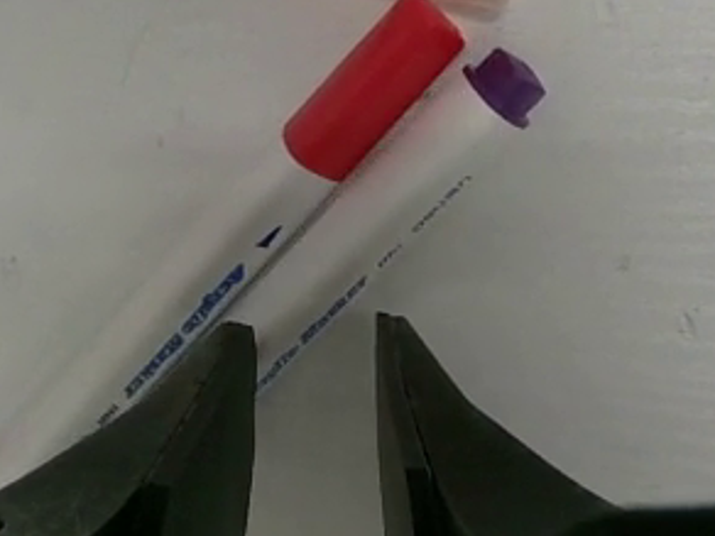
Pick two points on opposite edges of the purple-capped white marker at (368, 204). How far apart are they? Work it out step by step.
Actual size ≈ 1.3 cm
Edge pixels: (348, 184), (407, 243)
Apparent size = sqrt((407 - 348)^2 + (243 - 184)^2) = 83 px
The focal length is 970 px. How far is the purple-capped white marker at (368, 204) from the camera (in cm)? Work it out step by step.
Distance from the camera = focal length * actual size / apparent size = 970 * 1.3 / 83 = 15.2 cm
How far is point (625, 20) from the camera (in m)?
0.14
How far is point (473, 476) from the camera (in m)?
0.09
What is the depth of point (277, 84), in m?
0.16
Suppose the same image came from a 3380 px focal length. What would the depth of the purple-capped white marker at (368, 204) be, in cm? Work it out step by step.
Distance from the camera = focal length * actual size / apparent size = 3380 * 1.3 / 83 = 52.9 cm
